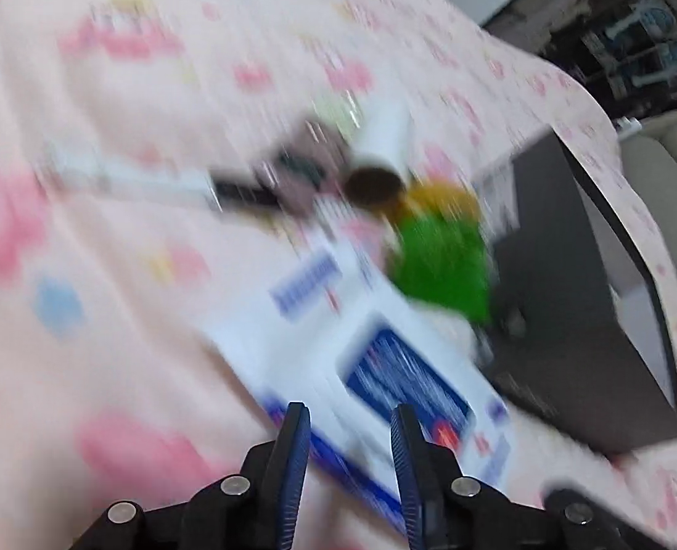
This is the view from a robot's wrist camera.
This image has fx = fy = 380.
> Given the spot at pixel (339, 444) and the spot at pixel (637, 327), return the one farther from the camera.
the spot at pixel (637, 327)
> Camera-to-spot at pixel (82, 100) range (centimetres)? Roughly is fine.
15 cm
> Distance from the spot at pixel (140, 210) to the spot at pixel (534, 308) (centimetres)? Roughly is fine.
23 cm
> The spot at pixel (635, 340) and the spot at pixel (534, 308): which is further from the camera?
the spot at pixel (635, 340)
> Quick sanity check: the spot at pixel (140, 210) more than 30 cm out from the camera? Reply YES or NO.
NO
